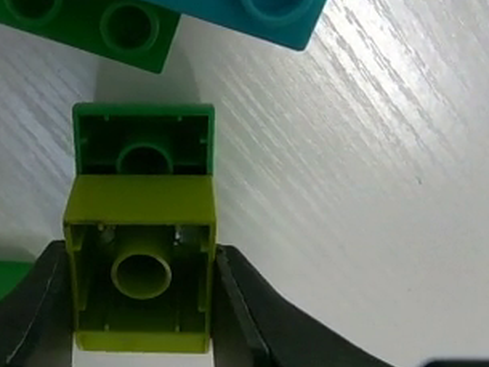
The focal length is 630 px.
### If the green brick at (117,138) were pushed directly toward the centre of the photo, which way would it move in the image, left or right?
right

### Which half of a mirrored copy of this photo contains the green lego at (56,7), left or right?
right

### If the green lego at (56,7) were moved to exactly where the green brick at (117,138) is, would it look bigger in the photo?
no

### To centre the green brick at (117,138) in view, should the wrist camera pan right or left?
left

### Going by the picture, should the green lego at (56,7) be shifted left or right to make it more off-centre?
left

